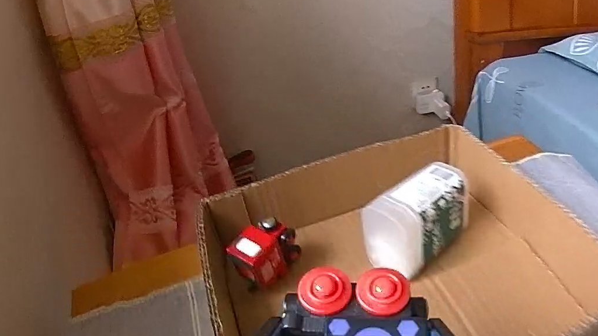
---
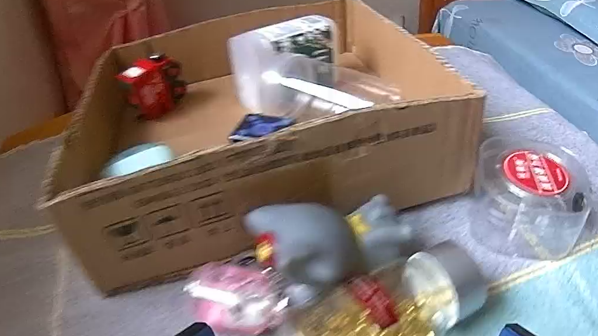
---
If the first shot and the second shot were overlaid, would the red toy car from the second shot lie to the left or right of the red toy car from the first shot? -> left
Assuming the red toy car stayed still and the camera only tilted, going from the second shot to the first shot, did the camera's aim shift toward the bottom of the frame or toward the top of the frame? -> toward the top of the frame
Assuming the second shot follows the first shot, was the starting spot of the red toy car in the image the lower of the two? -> yes
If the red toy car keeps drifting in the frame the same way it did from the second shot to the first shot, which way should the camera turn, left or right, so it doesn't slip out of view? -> right
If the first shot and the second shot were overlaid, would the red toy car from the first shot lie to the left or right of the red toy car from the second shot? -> right
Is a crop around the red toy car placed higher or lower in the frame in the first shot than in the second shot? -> lower
